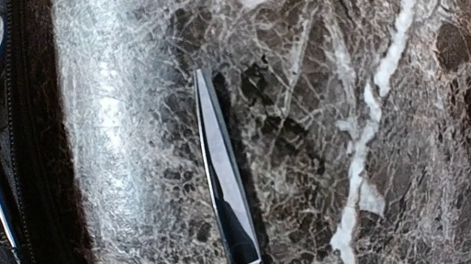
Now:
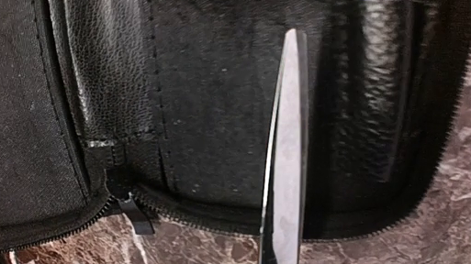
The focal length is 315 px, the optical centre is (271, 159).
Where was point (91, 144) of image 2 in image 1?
out of view
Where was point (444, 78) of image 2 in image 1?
out of view
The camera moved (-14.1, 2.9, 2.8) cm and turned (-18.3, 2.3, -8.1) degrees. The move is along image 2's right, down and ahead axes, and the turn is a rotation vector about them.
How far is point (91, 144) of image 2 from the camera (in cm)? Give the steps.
In image 1: out of view, so can't triangulate
Depth: about 9.2 cm
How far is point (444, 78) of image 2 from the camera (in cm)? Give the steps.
In image 1: out of view, so can't triangulate
Depth: about 7.7 cm
